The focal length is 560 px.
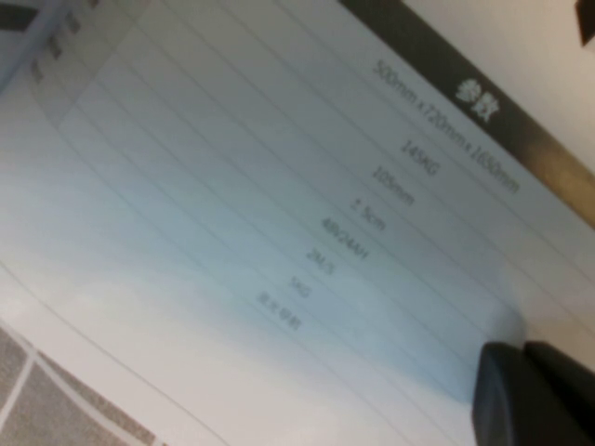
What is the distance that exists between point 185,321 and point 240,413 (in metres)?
0.026

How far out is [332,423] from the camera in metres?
0.132

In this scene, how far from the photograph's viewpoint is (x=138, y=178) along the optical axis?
0.127m

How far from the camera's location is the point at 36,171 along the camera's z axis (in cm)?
13.1

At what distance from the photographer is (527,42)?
0.371 ft

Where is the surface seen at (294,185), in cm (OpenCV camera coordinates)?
(0.0, -1.1, 12.3)

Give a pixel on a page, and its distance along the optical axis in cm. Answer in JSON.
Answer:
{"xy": [280, 233], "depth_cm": 12.5}

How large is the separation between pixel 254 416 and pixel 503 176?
7.9 cm

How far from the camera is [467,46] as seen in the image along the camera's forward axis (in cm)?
11.6

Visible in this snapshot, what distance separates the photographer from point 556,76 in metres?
0.113

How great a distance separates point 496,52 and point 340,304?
0.061 metres

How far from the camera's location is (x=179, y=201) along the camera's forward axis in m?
0.126

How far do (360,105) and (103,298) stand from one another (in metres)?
0.075

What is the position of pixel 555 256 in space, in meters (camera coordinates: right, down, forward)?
(0.054, 0.004, 0.118)

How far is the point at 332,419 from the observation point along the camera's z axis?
0.431 feet
